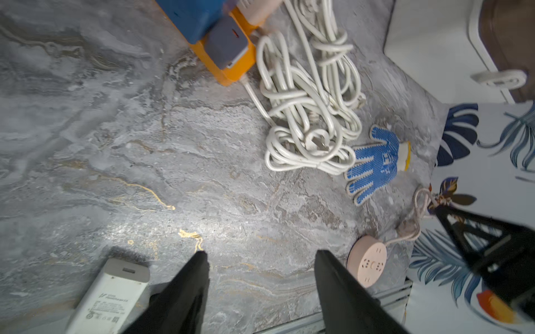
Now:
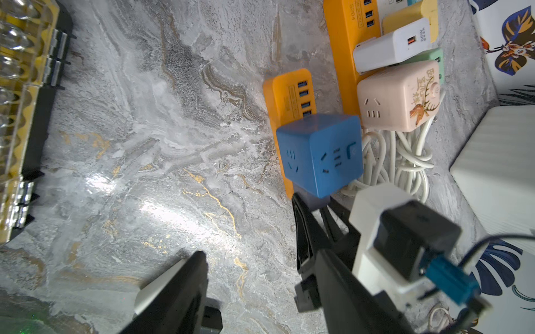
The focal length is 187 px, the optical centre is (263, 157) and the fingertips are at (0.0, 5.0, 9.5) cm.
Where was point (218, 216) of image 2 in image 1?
[132, 197]
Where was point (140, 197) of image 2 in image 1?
[5, 214]
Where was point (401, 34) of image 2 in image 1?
out of view
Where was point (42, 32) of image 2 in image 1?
out of view
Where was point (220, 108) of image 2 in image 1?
[56, 67]
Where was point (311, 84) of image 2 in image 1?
out of view
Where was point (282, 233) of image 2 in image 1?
[223, 184]
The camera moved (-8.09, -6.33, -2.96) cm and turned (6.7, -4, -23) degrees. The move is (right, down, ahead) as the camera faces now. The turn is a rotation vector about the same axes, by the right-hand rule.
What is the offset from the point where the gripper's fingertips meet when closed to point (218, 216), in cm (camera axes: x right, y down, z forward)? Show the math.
Same point in image 1: (132, 197)
Lens distortion: small
With the camera's turn undone = (132, 197) rotated by (-6.7, 4, 23) degrees = (139, 167)
Shift in x = 139 − 218 = -79 px
Pixels from centre = 139 − 263 = -124 px
Depth = (focal length × move right − pixels from centre × move ahead) / shift = (187 × (-8.09) − (-124) × (-2.96)) / (-79) = (-1512.83 − 367.04) / (-79) = -1879.87 / (-79) = 23.8 cm
Right of the camera ≈ -5.7 cm
Down from the camera ≈ 7.0 cm
Offset = (right, down, depth) − fingertips = (-5.7, 7.0, 23.8) − (0.0, 5.0, 9.5) = (-5.7, 2.0, 14.3) cm
Is that point where the fingertips would close? no
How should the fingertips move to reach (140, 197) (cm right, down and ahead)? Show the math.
Same point in image 1: (5, 214)
Lens distortion: small
With the camera's turn undone = (5, 214) rotated by (-6.7, 4, 23) degrees = (32, 135)
Shift in x = 32 − 140 = -108 px
Pixels from centre = 32 − 263 = -231 px
Depth = (focal length × move right − pixels from centre × move ahead) / shift = (187 × (-8.09) − (-231) × (-2.96)) / (-108) = (-1512.83 − 683.76) / (-108) = -2196.59 / (-108) = 20.3 cm
Right of the camera ≈ -13.3 cm
Down from the camera ≈ 4.0 cm
Offset = (right, down, depth) − fingertips = (-13.3, 4.0, 20.3) − (0.0, 5.0, 9.5) = (-13.3, -1.0, 10.8) cm
Is that point where the fingertips would close? no
